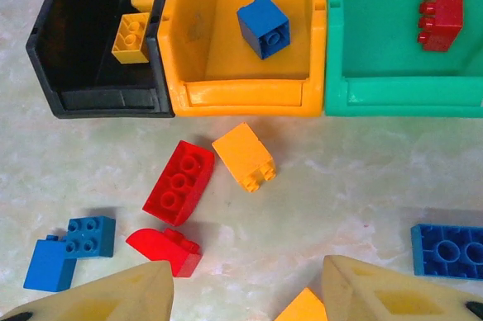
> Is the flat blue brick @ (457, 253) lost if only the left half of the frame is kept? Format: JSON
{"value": "yes"}
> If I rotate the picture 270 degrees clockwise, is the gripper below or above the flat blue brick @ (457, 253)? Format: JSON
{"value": "below"}
